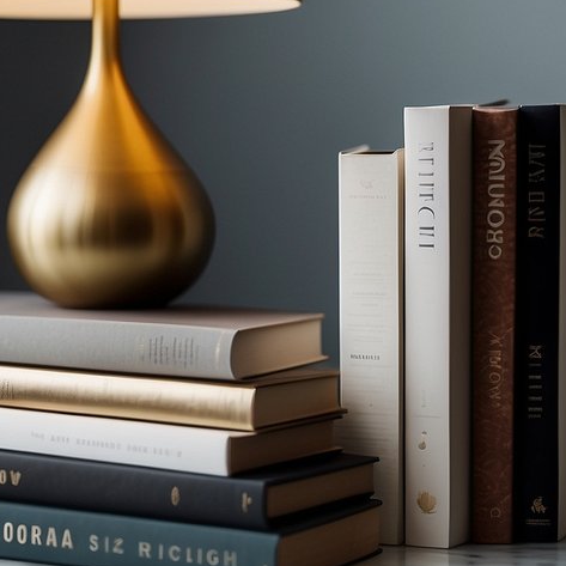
- Give me the depth of the white book located at (68, 434). Tell me briefly.
- 1.25 m.
- Could you tell me how far apart the hardcover book located at (64, 533) and the cream book located at (436, 323) really are? Tell me briefly.
- Close to 0.23 m.
- How long is the cream book located at (436, 323) in actual size? Tell me briefly.
- Maybe 0.23 m.
